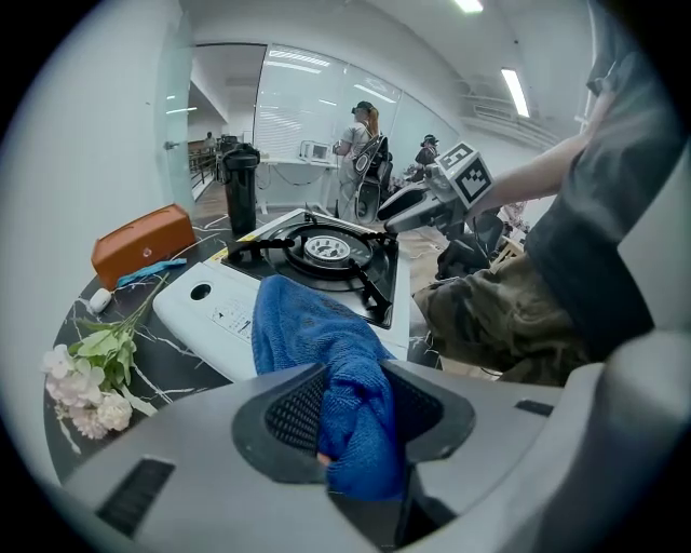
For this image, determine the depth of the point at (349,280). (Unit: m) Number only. 0.194
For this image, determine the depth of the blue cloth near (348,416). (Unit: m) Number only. 0.085
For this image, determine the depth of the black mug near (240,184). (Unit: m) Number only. 0.302
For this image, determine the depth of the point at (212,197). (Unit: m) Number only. 2.364
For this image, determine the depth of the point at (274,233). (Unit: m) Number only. 0.244
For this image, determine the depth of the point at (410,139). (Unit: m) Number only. 2.420
